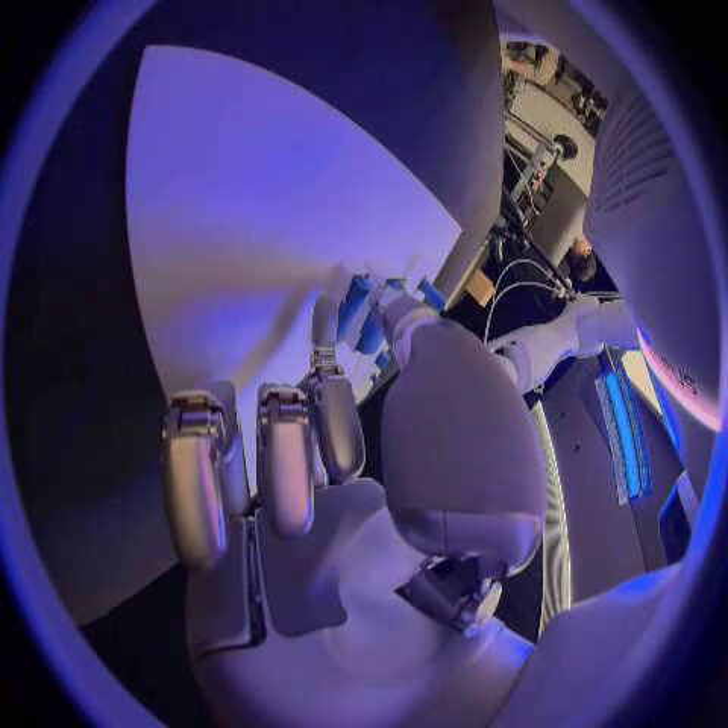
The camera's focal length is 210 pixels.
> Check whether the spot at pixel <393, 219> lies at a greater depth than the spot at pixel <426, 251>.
no
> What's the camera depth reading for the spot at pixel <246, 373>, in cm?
12.1cm
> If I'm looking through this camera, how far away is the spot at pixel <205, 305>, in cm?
7.3cm
